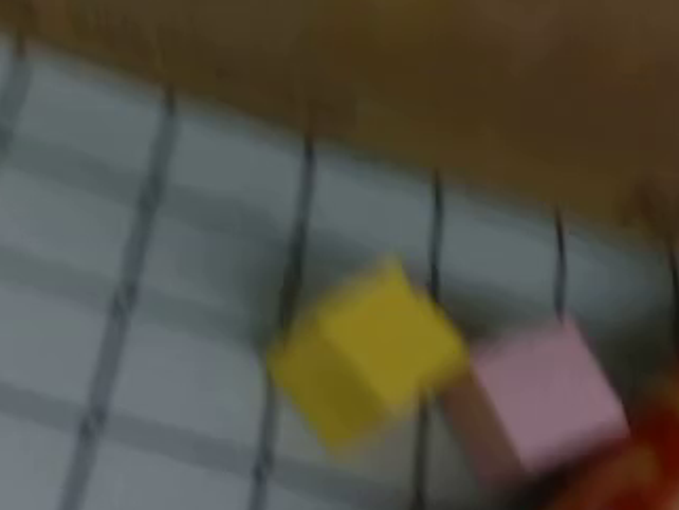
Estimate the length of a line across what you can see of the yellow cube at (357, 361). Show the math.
True span ~ 5.0 cm
Opposite edges: (299, 406), (433, 305)
Span in pixels = sqrt((433 - 299)**2 + (406 - 305)**2) = 168 px
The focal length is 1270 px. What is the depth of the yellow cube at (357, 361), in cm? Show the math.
Distance from the camera = focal length * true span / span in pixels = 1270 * 5.0 / 168 = 37.8 cm
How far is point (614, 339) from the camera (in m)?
0.456
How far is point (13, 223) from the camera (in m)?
0.376
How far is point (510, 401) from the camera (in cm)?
37.8
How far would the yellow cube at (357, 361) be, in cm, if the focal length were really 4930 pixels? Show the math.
Distance from the camera = focal length * true span / span in pixels = 4930 * 5.0 / 168 = 146.7 cm
